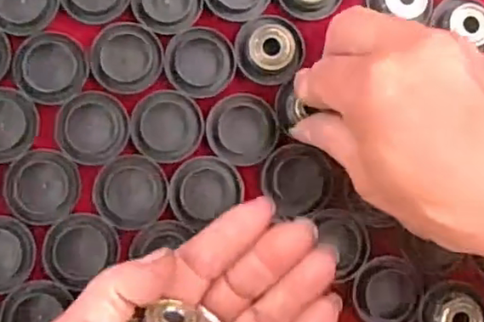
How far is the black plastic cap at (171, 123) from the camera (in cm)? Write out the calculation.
Endpoints: (129, 127), (204, 127)
Real size ≈ 3.4 cm
Size in the image = 204 - 129 = 75 px
Focal length ≈ 620 px
Depth = focal length · real size / size in the image = 620 · 3.4 / 75 = 28.1 cm
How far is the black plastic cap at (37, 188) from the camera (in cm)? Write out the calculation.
Endpoints: (3, 188), (79, 188)
Real size ≈ 3.4 cm
Size in the image = 79 - 3 = 76 px
Depth = focal length · real size / size in the image = 620 · 3.4 / 76 = 27.7 cm
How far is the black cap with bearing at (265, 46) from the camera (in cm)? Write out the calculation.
Endpoints: (269, 15), (269, 86)
Real size ≈ 3.3 cm
Size in the image = 86 - 15 = 71 px
Depth = focal length · real size / size in the image = 620 · 3.3 / 71 = 28.8 cm
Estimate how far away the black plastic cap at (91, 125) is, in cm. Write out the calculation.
Endpoints: (91, 92), (91, 166)
Real size ≈ 3.4 cm
Size in the image = 166 - 92 = 74 px
Depth = focal length · real size / size in the image = 620 · 3.4 / 74 = 28.5 cm
